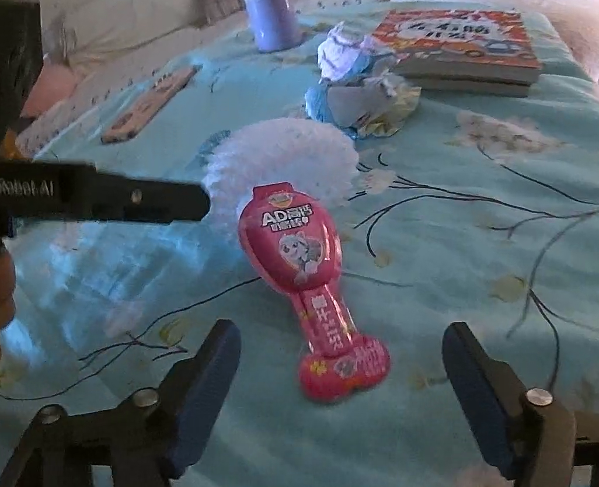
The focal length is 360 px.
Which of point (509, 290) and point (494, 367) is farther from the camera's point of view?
point (509, 290)

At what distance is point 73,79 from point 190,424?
201.7 centimetres

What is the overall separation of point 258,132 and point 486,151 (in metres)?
0.141

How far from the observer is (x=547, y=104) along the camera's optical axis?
0.208 meters

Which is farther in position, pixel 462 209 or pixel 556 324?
pixel 462 209

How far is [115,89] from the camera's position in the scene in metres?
1.190

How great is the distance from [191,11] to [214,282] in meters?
1.929

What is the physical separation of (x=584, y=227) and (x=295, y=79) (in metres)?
0.287

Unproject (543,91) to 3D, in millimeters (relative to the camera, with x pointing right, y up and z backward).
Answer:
(194, 122, -221)

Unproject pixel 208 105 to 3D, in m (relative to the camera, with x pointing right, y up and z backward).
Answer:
(-0.100, 0.146, -0.359)

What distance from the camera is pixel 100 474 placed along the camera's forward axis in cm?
12.7

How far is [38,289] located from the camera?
234 millimetres

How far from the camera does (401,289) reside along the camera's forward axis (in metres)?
0.155

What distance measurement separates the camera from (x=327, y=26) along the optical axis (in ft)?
1.507

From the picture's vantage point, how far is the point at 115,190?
12.8 cm

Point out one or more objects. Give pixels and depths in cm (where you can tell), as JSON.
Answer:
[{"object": "foam net", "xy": [285, 158]}, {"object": "pink snack wrapper", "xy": [297, 240], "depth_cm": 15.7}]

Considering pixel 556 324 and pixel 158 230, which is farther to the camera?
pixel 158 230

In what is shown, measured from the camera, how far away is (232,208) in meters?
0.175
